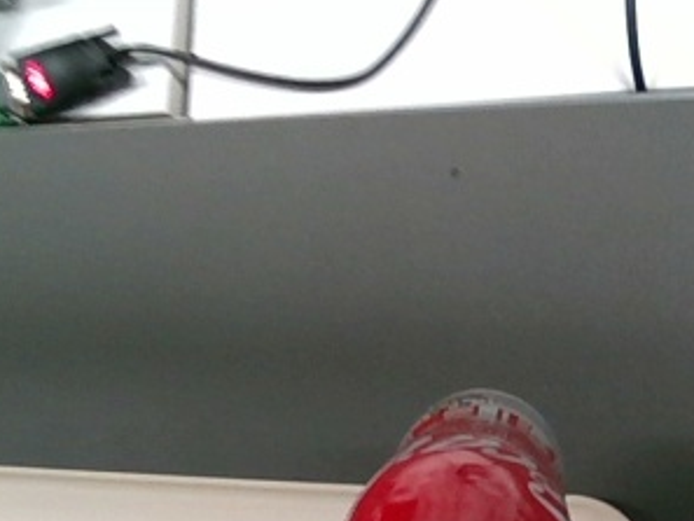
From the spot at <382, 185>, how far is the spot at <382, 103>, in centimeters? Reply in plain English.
Straight-line distance, the spot at <382, 185> to the spot at <382, 103>: 4.6 cm.

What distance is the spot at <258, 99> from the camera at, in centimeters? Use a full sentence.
Seen from the camera, the spot at <258, 99> lies at a depth of 48.7 cm.

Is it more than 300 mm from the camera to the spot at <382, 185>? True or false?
true

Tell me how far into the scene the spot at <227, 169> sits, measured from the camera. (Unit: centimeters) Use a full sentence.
Measured from the camera, the spot at <227, 169> is 47.3 cm away.

